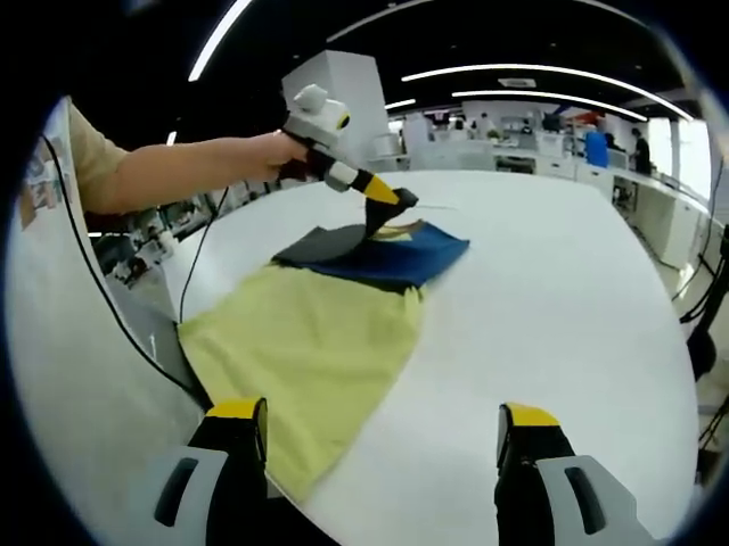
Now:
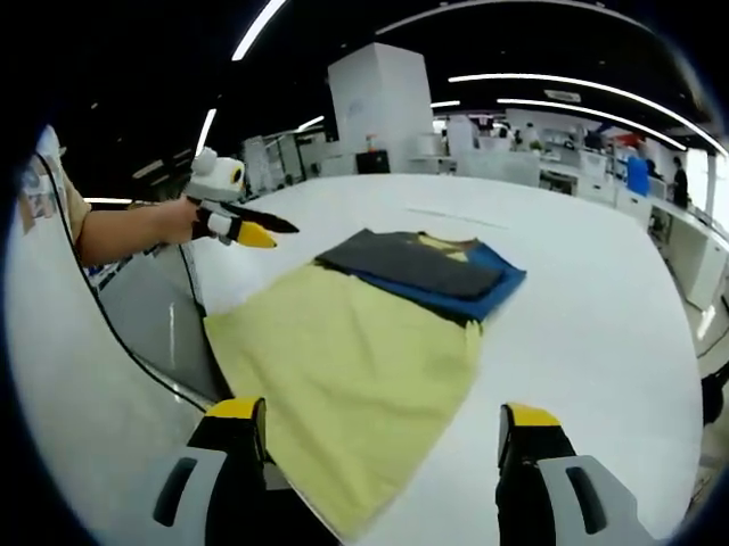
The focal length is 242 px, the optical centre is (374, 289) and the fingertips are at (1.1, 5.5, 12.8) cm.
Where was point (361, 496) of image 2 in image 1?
[310, 459]
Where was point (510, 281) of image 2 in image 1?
[452, 251]
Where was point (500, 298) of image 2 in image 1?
[441, 267]
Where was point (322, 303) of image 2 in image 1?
[277, 294]
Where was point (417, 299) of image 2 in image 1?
[361, 279]
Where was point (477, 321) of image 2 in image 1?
[416, 288]
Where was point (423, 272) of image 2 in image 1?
[367, 255]
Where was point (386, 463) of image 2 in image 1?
[334, 425]
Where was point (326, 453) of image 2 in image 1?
[279, 421]
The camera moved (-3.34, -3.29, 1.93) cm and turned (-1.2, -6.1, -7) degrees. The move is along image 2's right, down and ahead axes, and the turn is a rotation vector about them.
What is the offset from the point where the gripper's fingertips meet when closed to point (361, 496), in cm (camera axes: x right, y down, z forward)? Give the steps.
Same point in image 1: (310, 459)
Lens distortion: too large to triangulate
Depth by eye ≈ 12.1 cm
Right of the camera ≈ -0.9 cm
Down from the camera ≈ 14.2 cm
Offset = (right, down, depth) - fingertips = (-0.9, 14.2, 12.1) - (1.1, 5.5, 12.8) = (-2.0, 8.7, -0.7) cm
Between the fingers? no
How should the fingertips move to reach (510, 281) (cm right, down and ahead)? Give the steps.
Same point in image 1: (452, 251)
Lens distortion: large, but it has little effect on this depth
With the camera's turn undone = (452, 251) rotated by (1.2, 6.1, 7) degrees = (486, 256)
Shift in y = 256 - 281 = -25 px
Pixels from centre = 256 - 289 = -33 px
Depth = (focal length * move down - pixels from centre * move ahead) / shift = (242 * (-3.29) - (-33) * 1.93) / (-25) = (-796.18 - (-63.69)) / (-25) = -732.49 / (-25) = 29.3 cm
Right of the camera ≈ 18.5 cm
Down from the camera ≈ -1.2 cm
Offset = (right, down, depth) - fingertips = (18.5, -1.2, 29.3) - (1.1, 5.5, 12.8) = (17.4, -6.7, 16.5) cm
Between the fingers? no
